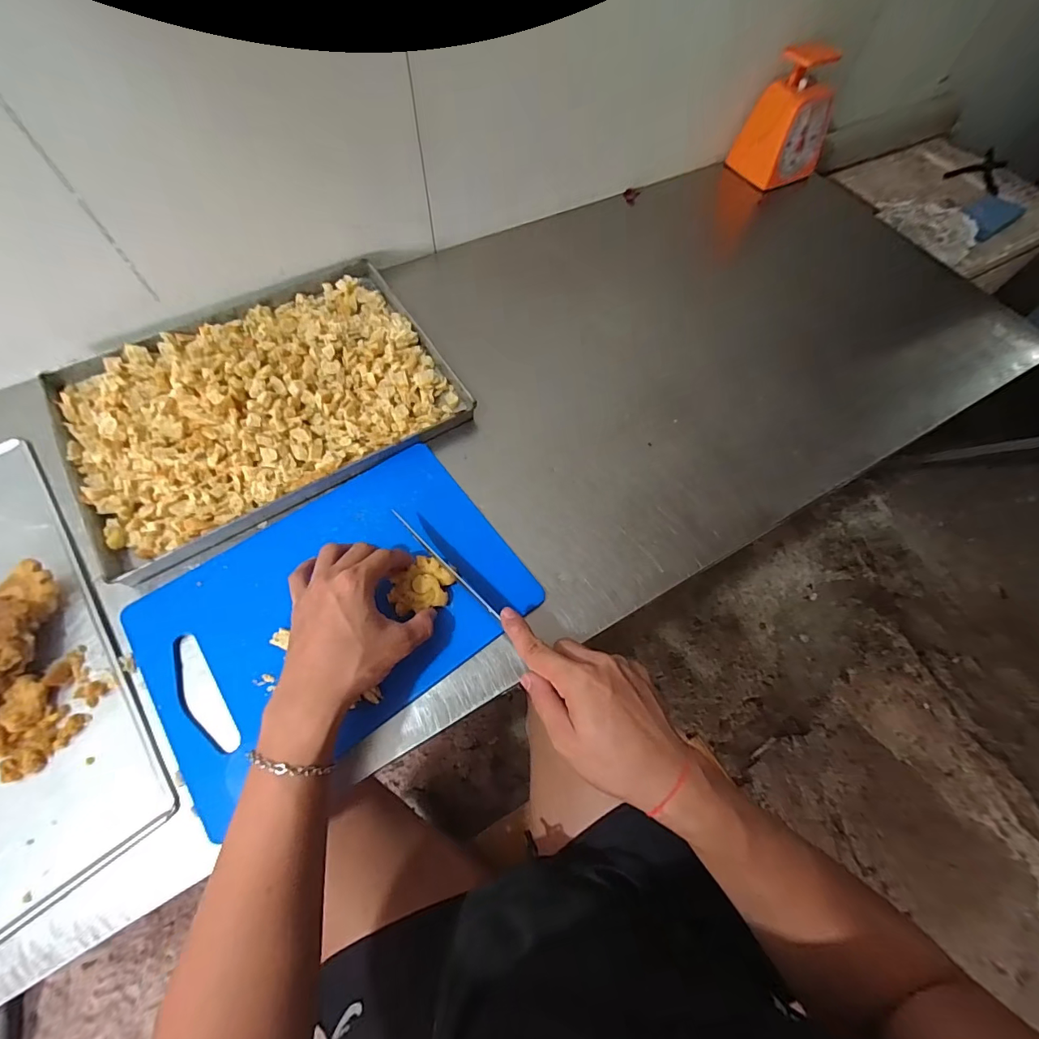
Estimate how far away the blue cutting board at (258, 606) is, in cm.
44.5
